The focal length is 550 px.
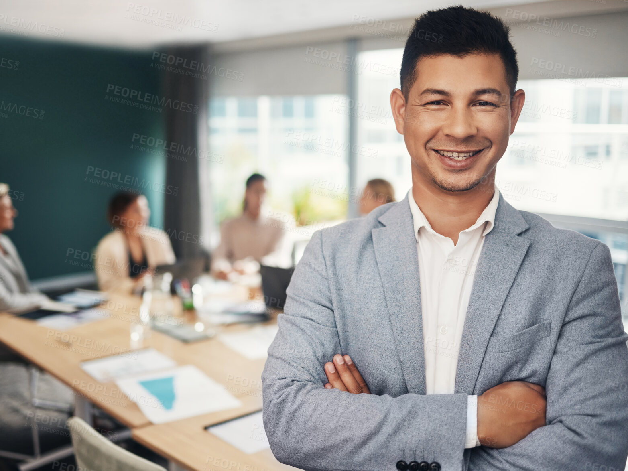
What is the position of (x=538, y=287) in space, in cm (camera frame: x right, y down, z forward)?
(49, 12, 121)

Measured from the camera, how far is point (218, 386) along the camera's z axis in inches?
88.9

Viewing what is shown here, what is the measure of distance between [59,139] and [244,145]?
7.45 ft

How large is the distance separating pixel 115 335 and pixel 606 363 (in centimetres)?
244

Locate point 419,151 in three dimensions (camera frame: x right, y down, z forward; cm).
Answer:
(23, -19, 122)

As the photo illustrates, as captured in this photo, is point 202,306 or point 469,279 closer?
point 469,279

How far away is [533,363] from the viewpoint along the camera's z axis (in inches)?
47.2

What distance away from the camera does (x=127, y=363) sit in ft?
8.16

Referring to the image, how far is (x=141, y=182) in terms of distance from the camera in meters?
7.43

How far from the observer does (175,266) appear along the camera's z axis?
3.43 m

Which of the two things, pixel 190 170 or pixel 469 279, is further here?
pixel 190 170

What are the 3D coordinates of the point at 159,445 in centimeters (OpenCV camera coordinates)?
(-51, 69, 180)

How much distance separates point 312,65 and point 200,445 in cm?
498

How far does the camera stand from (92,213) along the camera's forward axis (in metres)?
6.93

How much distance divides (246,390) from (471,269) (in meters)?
1.25

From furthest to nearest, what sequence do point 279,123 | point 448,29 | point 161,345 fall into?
point 279,123, point 161,345, point 448,29

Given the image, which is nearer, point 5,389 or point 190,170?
point 5,389

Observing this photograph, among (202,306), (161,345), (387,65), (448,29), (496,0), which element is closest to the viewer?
(448,29)

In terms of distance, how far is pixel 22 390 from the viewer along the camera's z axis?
429cm

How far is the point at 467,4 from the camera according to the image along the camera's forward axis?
444 centimetres

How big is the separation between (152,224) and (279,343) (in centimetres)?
680

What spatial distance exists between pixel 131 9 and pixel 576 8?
12.2 feet

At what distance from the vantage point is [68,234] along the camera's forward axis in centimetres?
674
